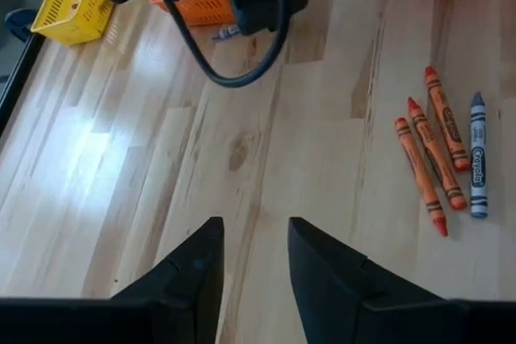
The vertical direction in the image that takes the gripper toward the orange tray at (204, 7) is up.
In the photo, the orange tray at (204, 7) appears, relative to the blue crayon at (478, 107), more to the left.
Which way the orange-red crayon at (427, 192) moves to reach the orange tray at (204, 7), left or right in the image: left.
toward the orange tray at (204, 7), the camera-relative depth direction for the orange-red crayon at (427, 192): farther
